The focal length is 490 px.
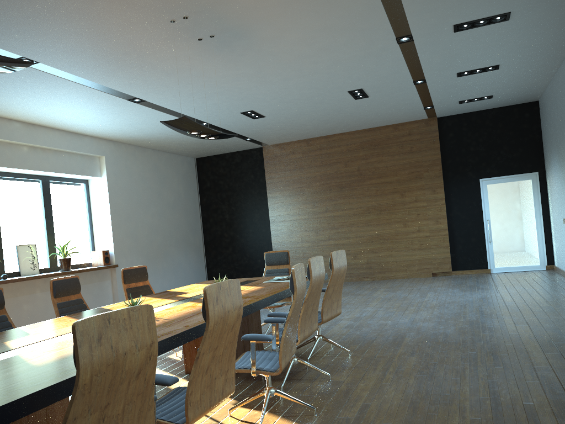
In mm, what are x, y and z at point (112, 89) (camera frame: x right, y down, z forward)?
(-2505, -2138, 7218)

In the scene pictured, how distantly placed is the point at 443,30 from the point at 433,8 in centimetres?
77

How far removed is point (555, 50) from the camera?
7.39 m

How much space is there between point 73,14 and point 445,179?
8897 mm

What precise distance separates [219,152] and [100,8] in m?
8.43

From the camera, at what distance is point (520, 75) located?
8597 millimetres

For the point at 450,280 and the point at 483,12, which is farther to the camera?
the point at 450,280

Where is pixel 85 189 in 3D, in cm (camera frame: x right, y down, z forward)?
(-418, -96, 1040)

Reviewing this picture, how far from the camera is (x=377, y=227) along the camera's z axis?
39.1 feet

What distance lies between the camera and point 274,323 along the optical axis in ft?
12.9

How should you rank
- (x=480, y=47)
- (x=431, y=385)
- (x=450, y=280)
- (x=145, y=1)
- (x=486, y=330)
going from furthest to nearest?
(x=450, y=280) → (x=480, y=47) → (x=486, y=330) → (x=145, y=1) → (x=431, y=385)

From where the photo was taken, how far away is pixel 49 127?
8.99 m

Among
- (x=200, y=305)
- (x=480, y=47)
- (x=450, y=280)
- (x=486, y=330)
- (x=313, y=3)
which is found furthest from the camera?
(x=450, y=280)

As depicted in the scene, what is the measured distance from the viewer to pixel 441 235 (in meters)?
11.4

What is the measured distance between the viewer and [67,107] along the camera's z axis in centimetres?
785

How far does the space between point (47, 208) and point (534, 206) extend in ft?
33.4

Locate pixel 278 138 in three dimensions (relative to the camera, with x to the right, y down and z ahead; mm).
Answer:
(-89, -2377, 12073)

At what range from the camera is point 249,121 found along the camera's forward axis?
10042 mm

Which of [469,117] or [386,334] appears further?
[469,117]

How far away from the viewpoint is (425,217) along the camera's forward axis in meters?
11.5

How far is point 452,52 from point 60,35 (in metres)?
5.15

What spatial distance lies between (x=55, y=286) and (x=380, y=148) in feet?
28.3

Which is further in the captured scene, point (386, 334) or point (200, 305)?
point (386, 334)
